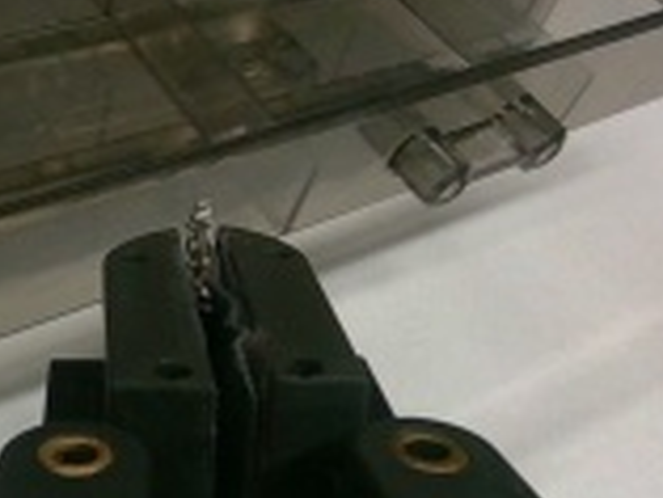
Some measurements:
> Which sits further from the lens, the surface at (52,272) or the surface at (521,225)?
the surface at (521,225)
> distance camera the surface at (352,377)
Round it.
0.08 m
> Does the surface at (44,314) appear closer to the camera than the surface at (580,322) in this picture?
yes
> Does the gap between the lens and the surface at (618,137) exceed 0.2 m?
yes
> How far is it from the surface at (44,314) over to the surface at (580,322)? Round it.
0.19 m
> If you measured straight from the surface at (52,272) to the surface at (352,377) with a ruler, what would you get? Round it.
0.06 m
